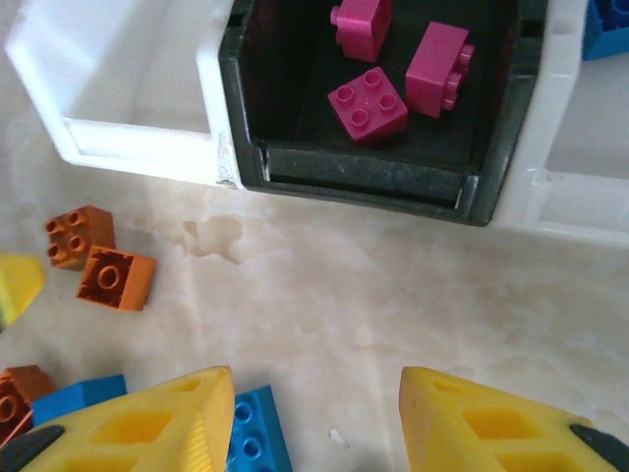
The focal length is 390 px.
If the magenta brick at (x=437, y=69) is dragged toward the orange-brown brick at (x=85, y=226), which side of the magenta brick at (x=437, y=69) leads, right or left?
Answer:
left
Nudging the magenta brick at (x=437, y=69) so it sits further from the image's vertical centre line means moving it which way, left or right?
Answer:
right
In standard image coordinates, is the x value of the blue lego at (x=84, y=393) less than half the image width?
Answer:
yes
